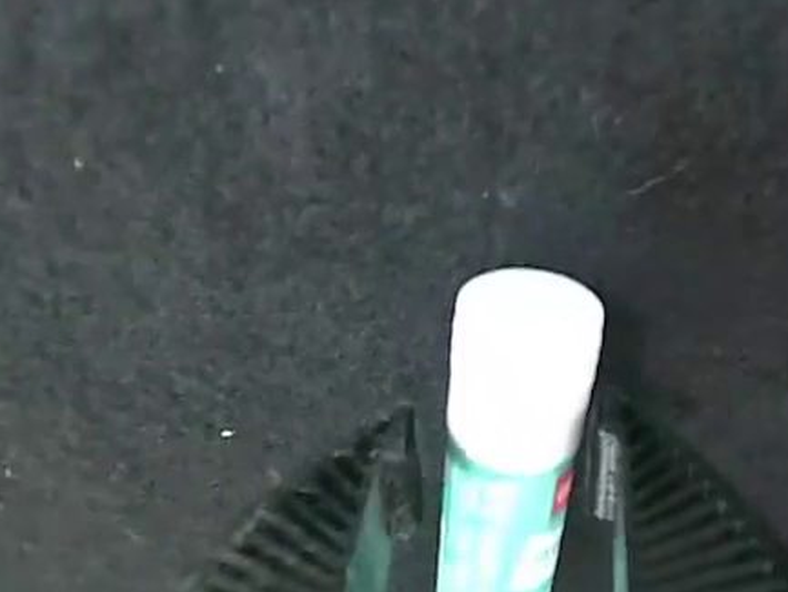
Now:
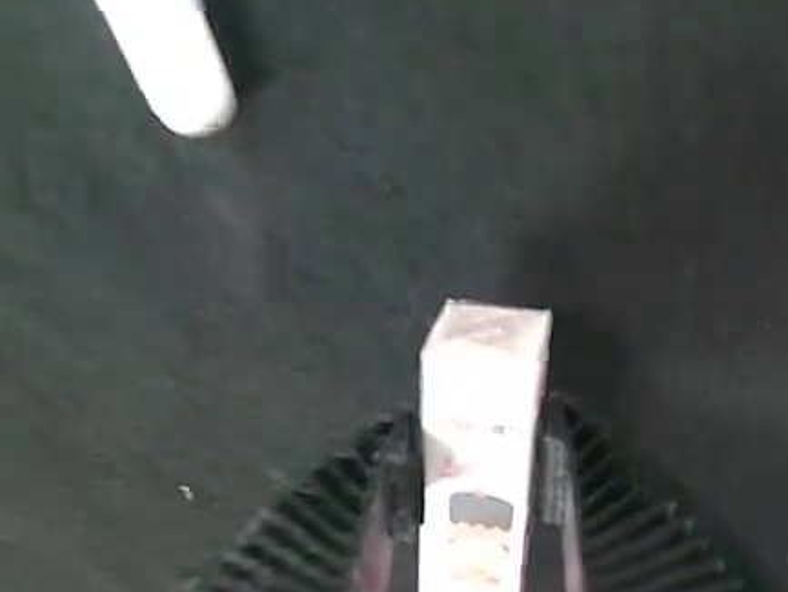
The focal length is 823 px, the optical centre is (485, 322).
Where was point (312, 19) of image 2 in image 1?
out of view
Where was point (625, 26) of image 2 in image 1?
out of view
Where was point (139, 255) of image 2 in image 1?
[175, 151]
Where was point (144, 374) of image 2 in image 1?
[181, 297]
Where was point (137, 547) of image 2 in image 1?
[173, 500]
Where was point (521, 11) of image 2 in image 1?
out of view
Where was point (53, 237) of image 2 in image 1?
[75, 130]
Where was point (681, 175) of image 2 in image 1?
out of view
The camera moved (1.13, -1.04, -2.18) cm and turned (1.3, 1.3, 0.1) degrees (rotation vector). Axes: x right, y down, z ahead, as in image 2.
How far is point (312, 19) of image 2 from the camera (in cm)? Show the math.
Same point in image 1: out of view, so can't triangulate
Depth ~ 11.7 cm
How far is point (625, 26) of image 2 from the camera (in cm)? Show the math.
Same point in image 1: out of view, so can't triangulate
Depth ~ 11.3 cm
